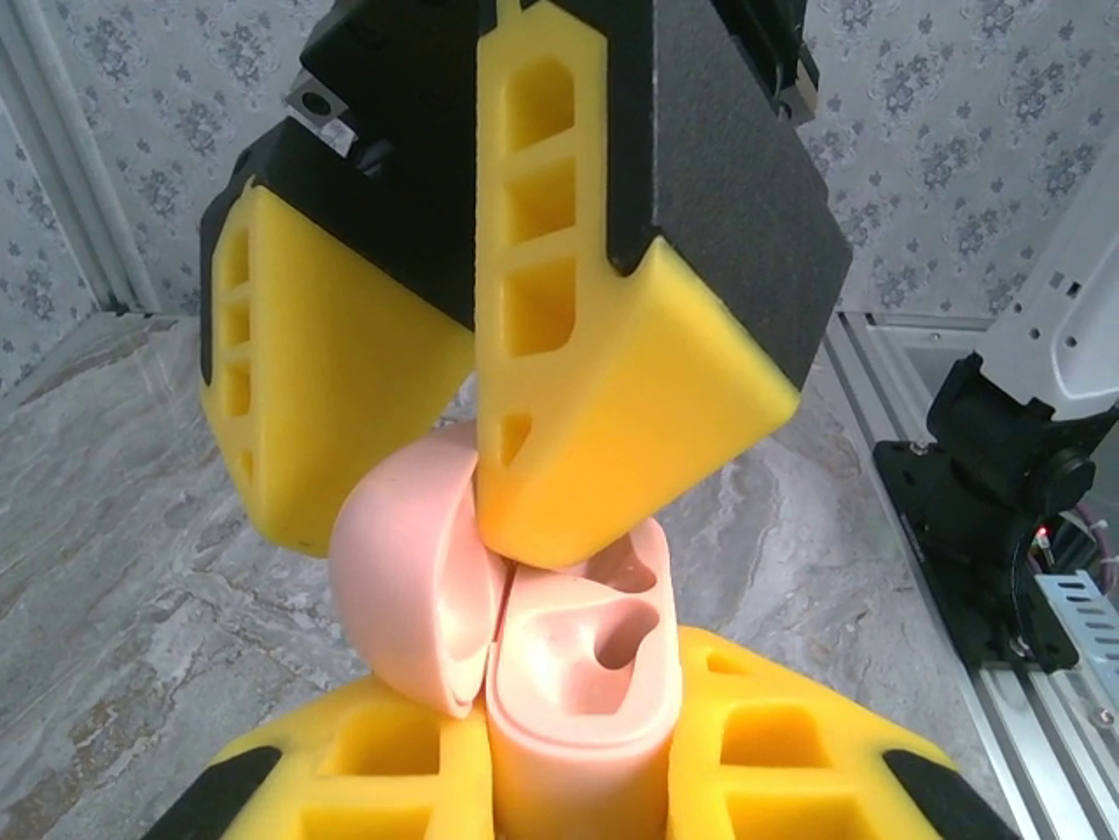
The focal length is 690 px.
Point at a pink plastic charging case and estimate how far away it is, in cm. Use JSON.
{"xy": [417, 585], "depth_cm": 6.1}
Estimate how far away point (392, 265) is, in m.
0.139
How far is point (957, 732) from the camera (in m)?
0.385
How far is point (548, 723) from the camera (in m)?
0.065
